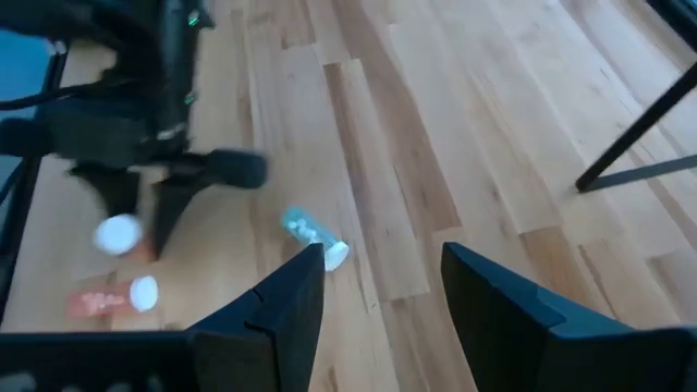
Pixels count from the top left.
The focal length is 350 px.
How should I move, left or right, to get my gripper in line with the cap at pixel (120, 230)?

left

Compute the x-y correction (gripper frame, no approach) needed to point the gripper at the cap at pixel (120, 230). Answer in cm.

18.3 cm left, 5.7 cm down

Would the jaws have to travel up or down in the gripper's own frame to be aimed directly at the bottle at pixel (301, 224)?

down

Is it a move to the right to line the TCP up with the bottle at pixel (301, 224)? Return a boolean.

false

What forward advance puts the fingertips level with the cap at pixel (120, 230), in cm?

13.5 cm

